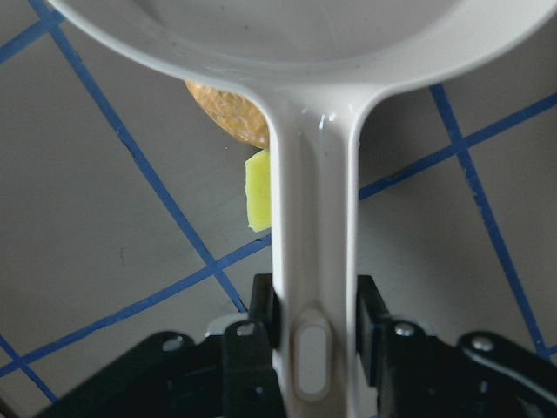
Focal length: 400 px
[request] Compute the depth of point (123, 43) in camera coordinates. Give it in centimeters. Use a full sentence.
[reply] Point (123, 43) is at a depth of 13.2 cm.
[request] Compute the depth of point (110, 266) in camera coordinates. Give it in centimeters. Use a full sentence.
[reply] Point (110, 266) is at a depth of 34.9 cm.
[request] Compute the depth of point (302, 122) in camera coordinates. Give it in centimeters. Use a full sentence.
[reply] Point (302, 122) is at a depth of 14.0 cm.
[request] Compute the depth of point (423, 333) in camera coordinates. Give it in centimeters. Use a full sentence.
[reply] Point (423, 333) is at a depth of 10.4 cm.
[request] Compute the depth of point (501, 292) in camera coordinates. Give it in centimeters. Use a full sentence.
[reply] Point (501, 292) is at a depth of 35.8 cm.
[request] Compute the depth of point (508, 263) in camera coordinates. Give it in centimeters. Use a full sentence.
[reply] Point (508, 263) is at a depth of 35.0 cm.
